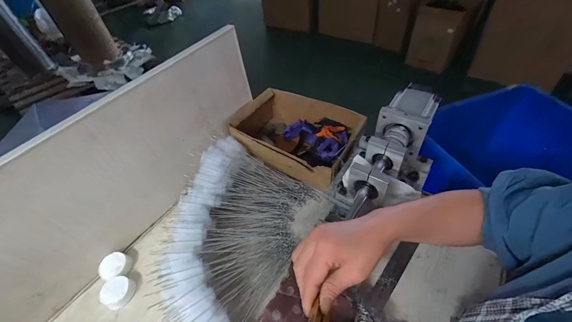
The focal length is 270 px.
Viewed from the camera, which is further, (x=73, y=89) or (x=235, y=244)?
(x=73, y=89)

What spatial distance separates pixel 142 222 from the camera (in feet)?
1.785

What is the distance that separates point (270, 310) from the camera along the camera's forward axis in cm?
38.0

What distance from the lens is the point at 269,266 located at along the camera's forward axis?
1.562 feet

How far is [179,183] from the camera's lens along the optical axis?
1.872ft

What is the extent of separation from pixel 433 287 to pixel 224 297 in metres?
0.346

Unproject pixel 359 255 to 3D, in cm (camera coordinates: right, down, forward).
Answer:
(7.9, 10.2, 28.7)

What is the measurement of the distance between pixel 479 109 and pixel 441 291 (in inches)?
21.86

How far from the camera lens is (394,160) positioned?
439mm

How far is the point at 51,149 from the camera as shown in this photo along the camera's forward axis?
0.382m

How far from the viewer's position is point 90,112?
400 mm

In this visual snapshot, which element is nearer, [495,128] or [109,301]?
[109,301]

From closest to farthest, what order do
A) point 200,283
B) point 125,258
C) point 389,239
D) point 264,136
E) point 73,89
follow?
point 389,239 → point 200,283 → point 125,258 → point 264,136 → point 73,89

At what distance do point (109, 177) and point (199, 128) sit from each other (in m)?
0.193

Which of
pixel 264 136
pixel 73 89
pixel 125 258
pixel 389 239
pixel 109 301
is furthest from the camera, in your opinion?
pixel 73 89

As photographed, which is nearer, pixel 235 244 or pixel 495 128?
pixel 235 244

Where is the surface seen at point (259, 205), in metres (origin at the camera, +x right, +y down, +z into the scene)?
(-0.055, 0.092, 0.545)

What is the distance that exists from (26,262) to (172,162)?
0.263 metres

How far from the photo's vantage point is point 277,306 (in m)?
0.385

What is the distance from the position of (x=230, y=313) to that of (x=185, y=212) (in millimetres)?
188

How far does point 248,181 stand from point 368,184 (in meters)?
0.255

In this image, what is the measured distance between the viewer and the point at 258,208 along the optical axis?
0.543 m

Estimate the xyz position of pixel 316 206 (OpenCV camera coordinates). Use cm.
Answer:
(6.6, 9.7, 57.2)
